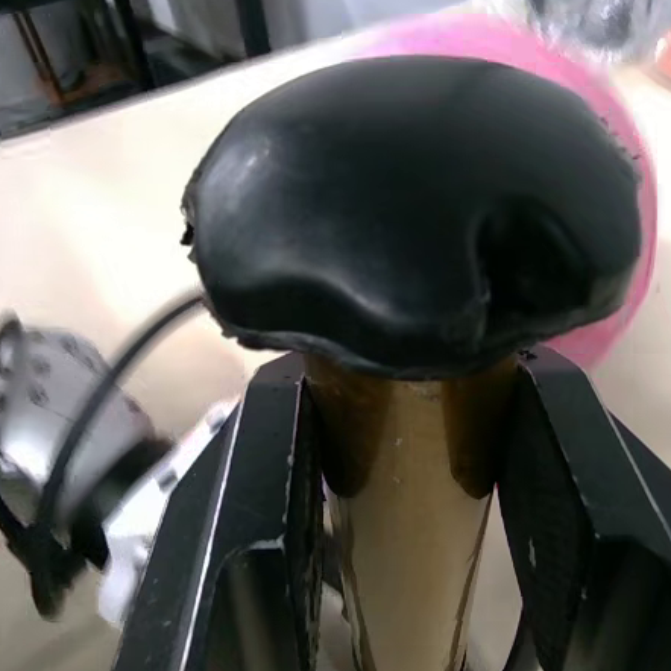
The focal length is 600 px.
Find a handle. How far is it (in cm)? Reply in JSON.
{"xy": [410, 208], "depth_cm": 5.6}
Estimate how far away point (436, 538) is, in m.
0.085
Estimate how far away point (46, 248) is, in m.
0.442
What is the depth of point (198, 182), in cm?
6.4
